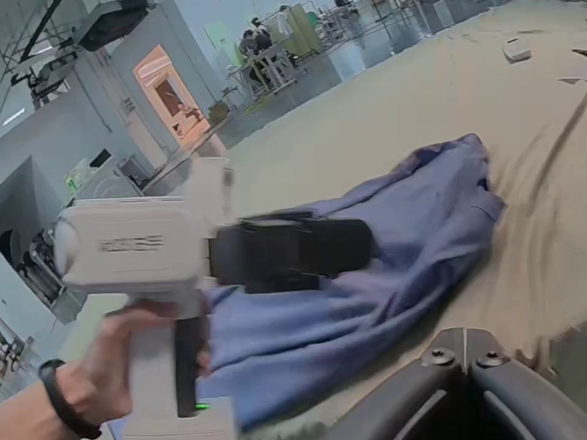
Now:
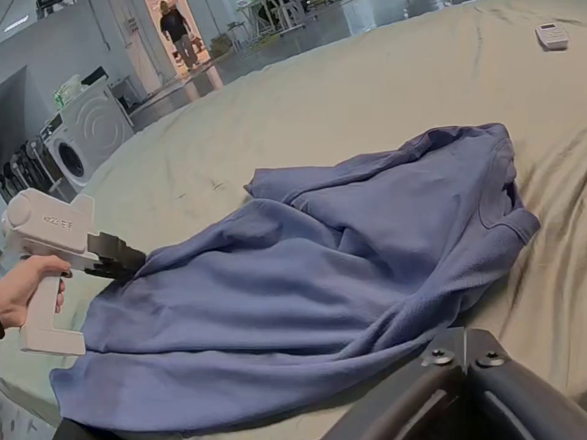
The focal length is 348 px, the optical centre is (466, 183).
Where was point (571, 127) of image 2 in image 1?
[535, 124]
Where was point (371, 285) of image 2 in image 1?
[378, 276]
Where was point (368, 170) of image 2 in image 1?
[369, 192]
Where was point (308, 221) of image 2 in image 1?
hidden
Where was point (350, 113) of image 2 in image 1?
[348, 150]
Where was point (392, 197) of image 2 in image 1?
[388, 208]
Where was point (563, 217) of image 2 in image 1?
[531, 197]
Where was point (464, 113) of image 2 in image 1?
[441, 130]
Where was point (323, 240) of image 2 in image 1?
hidden
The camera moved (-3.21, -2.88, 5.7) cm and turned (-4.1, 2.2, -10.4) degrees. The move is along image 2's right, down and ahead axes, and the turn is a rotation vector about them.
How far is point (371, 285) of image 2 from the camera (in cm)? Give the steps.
Match in image 1: (378, 276)
Lens distortion: small
Corrected for the turn = (378, 276) rotated by (4.1, -2.2, 10.4) degrees = (352, 232)
Parallax in y = 232 - 285 = -53 px
Pixels from centre = 232 - 183 = 49 px
Depth = (focal length * move down - pixels from centre * move ahead) / parallax = (348 * (-2.88) - 49 * 5.7) / (-53) = (-1002.24 - 279.3) / (-53) = -1281.54 / (-53) = 24.2 cm
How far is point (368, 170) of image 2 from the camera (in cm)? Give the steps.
Match in image 1: (369, 192)
Lens distortion: small
Corrected for the turn = (369, 192) rotated by (4.1, -2.2, 10.4) degrees = (356, 148)
Parallax in y = 148 - 170 = -22 px
Pixels from centre = 148 - 183 = -35 px
Depth = (focal length * move down - pixels from centre * move ahead) / parallax = (348 * (-2.88) - (-35) * 5.7) / (-22) = (-1002.24 - (-199.5)) / (-22) = -802.74 / (-22) = 36.5 cm
